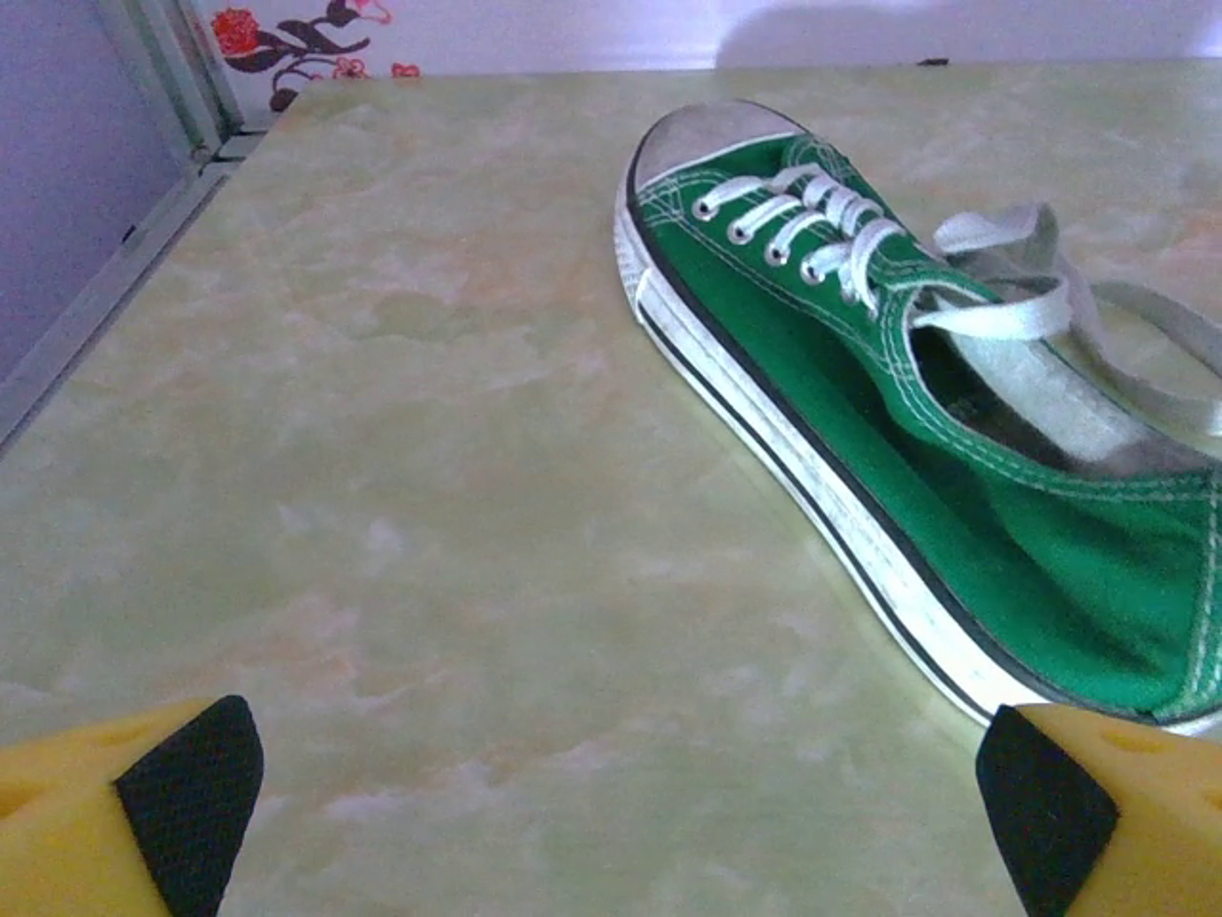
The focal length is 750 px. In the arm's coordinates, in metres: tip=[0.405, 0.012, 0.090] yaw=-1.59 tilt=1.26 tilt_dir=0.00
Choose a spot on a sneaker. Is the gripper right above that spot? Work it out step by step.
Sneaker: at (1020, 526)
Where the gripper would land: (636, 863)
Error right in the picture ≈ 0.084 m
Error up in the picture ≈ 0.058 m
Picture right, in the arm's axes = (cos(yaw), sin(yaw)) = (cos(-1.59), sin(-1.59)) = (-0.019, -1.000)
Picture up, in the arm's axes = (-sin(yaw), cos(yaw)) = (1.000, -0.019)
Move = error right · picture right + error up · picture up = 0.084 · (-0.019, -1.000) + 0.058 · (1.000, -0.019) = (0.056, -0.085) m
New position = tip + move = (0.405, 0.012) + (0.056, -0.085) = (0.461, -0.073) m
Length of the move = √(0.056² + (-0.085)²) = 0.102 m
Lined up (within 0.02 m)? 0.102 ≥ 0.02, so no
